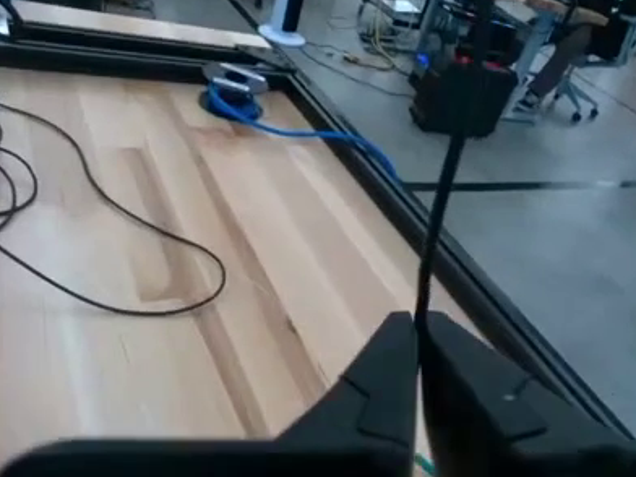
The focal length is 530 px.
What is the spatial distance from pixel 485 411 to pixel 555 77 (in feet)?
11.556

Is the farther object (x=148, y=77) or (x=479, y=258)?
(x=479, y=258)

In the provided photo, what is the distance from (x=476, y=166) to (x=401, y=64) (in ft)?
4.146

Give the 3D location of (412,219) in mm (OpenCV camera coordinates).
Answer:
(85, -16, 460)

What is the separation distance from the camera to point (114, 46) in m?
0.585

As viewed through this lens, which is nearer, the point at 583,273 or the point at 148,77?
the point at 148,77

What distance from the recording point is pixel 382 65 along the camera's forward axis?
3.391 meters

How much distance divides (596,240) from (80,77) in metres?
2.372

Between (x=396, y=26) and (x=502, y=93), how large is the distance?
1.288 metres

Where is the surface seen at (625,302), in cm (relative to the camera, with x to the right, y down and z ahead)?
(123.8, 25.8, 198.8)

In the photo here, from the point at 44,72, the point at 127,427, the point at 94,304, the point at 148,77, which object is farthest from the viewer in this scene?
the point at 148,77

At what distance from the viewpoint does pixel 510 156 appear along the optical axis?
2.835 m

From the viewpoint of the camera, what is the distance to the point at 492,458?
0.063 m

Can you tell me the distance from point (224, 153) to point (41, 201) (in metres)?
0.165

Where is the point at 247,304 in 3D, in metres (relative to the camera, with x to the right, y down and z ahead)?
(-0.046, 0.044, 0.351)

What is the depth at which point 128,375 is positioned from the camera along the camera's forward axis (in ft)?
0.945

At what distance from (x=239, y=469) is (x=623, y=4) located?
12.355ft

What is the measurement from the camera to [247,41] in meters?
0.748

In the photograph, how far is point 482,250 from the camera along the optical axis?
2.011 m

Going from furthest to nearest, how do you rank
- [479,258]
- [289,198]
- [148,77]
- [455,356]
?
[479,258], [148,77], [289,198], [455,356]

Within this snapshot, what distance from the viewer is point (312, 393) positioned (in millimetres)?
307

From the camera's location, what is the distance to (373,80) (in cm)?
312.1

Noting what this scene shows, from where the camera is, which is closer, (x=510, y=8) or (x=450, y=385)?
(x=450, y=385)
